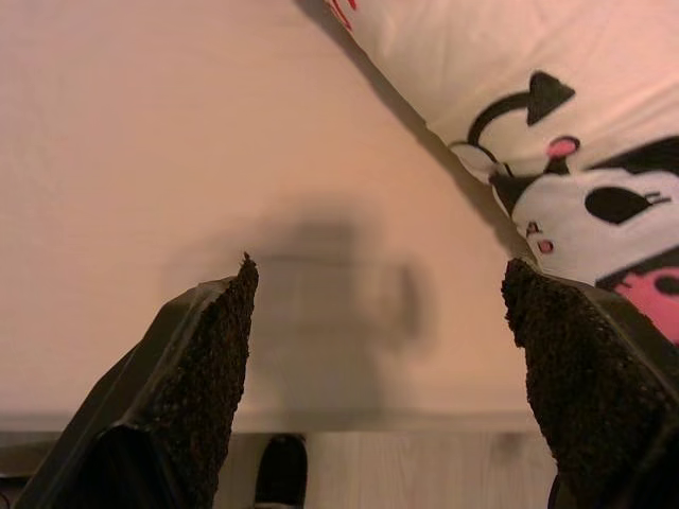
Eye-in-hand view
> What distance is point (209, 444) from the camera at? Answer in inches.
Around 2.9 in.
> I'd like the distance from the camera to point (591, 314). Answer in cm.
I'd say 7.3 cm.
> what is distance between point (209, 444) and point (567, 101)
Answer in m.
Roughly 0.158 m in a straight line.
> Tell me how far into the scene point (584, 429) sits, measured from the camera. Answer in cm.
The camera is 7.3 cm from point (584, 429).
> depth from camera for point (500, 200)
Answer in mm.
Somewhere near 200 mm.
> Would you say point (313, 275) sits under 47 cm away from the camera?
Yes.
